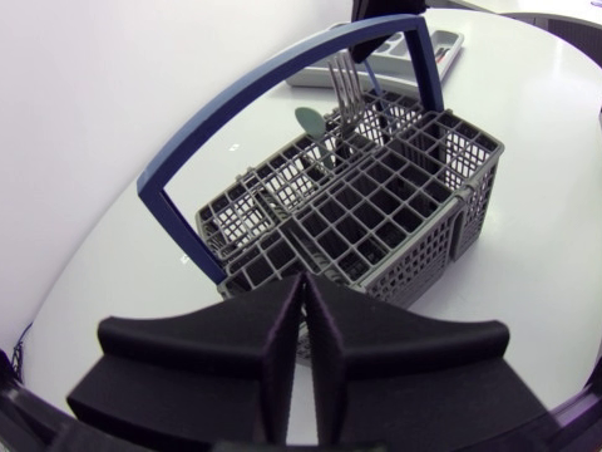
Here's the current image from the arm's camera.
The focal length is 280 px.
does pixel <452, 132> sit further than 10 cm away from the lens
Yes.
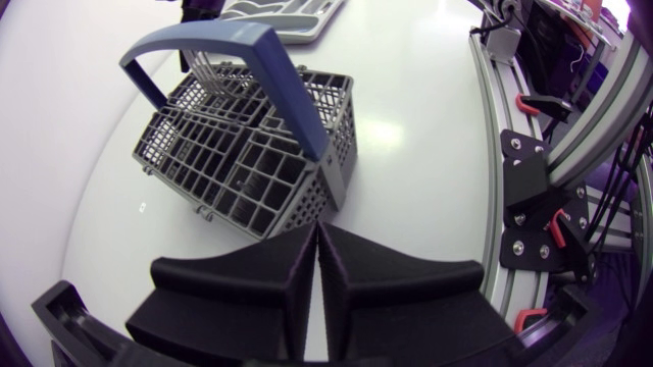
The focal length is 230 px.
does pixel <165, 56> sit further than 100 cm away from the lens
No.
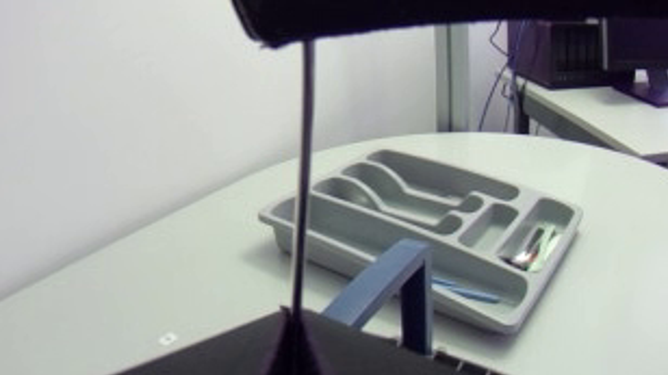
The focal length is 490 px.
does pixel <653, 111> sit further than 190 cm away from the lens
No.
